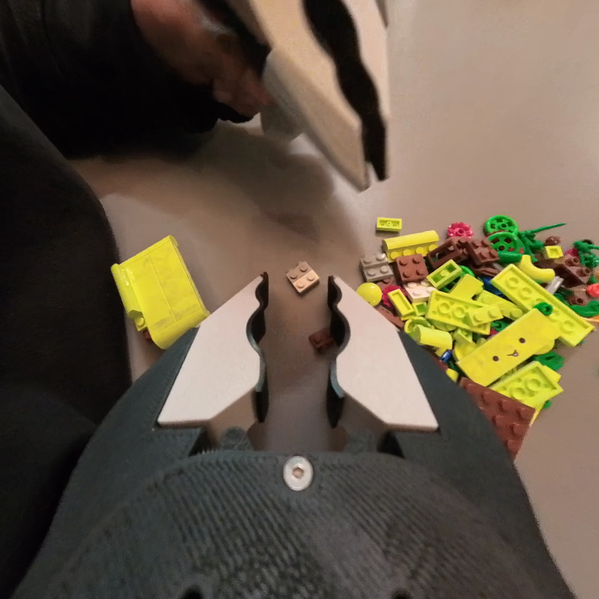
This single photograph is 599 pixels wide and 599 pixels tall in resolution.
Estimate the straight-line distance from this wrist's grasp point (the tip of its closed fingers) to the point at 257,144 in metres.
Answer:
0.133

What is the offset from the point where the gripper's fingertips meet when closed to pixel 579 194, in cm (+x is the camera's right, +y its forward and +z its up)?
(18.5, 1.4, 5.5)

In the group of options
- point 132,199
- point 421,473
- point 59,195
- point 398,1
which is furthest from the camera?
point 398,1

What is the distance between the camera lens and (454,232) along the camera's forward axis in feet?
0.537

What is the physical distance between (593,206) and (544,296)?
8.5 cm

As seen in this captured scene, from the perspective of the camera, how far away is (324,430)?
0.450 ft

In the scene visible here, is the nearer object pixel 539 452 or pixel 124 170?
pixel 539 452

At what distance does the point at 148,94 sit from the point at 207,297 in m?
0.148

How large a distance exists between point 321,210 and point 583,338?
0.170 m

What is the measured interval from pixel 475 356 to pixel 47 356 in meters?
0.223

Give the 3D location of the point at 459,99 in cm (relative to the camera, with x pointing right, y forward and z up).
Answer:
(12.9, 20.4, 16.2)

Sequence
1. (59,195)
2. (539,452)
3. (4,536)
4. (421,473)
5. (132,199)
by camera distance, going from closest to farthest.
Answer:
1. (421,473)
2. (4,536)
3. (539,452)
4. (59,195)
5. (132,199)

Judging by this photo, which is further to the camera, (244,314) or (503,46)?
(503,46)

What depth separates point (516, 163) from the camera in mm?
179

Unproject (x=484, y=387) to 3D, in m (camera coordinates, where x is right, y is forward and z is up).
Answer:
(0.090, 0.123, -0.043)

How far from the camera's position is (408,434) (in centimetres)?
6.1

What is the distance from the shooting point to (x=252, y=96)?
0.473 feet

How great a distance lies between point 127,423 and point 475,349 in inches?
5.98

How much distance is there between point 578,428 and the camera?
0.126 meters

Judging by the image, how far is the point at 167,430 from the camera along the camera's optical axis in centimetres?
6.1

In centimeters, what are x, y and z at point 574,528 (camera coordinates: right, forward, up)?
(12.5, 11.4, -10.4)

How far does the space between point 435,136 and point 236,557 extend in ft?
0.835

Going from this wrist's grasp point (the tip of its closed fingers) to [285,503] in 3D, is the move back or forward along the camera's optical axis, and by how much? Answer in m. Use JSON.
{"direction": "back", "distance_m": 0.107}

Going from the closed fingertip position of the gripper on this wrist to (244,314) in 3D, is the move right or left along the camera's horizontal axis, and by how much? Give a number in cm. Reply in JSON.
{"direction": "left", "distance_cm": 2.2}

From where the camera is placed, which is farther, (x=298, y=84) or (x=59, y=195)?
(x=59, y=195)

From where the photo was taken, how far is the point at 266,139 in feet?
0.691

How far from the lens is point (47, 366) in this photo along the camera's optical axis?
5.16 inches
